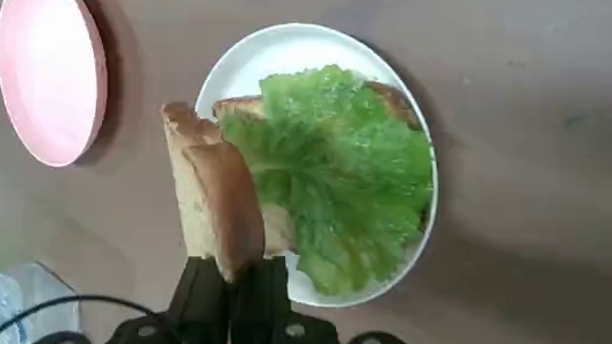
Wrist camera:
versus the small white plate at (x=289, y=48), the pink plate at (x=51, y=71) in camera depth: farther
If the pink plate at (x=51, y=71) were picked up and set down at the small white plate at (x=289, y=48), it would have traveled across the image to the right.
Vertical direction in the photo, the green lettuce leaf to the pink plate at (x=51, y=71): up.
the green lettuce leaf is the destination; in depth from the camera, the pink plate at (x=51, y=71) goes closer
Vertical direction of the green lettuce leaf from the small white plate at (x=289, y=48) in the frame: down
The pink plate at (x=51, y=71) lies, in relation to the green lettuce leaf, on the left side of it in the image.
